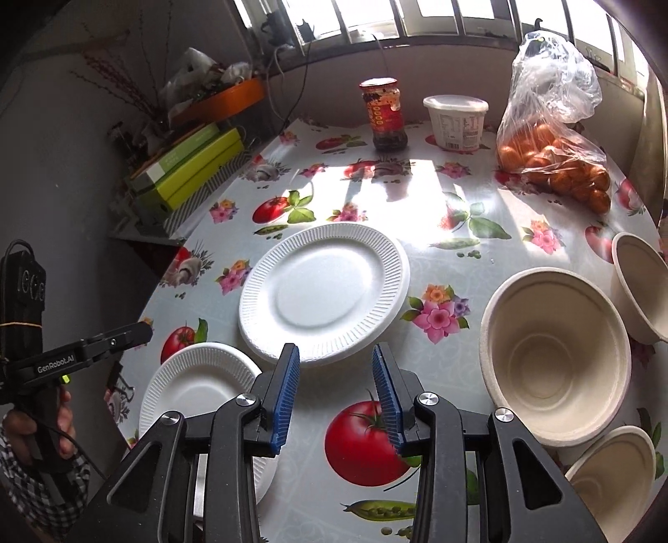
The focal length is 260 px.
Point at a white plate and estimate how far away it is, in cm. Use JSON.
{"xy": [332, 285], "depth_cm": 25.3}
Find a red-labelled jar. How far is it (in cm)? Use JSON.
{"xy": [381, 91], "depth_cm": 32.8}
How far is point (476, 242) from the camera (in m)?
0.243
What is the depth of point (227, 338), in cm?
25.7
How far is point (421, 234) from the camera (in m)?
0.271
